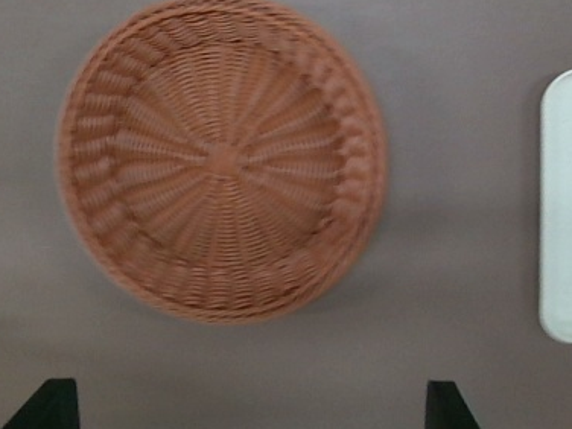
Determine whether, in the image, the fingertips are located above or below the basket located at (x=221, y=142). Below.
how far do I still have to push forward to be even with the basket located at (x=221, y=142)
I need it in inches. 15.9 inches.
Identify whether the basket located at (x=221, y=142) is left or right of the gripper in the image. Left.
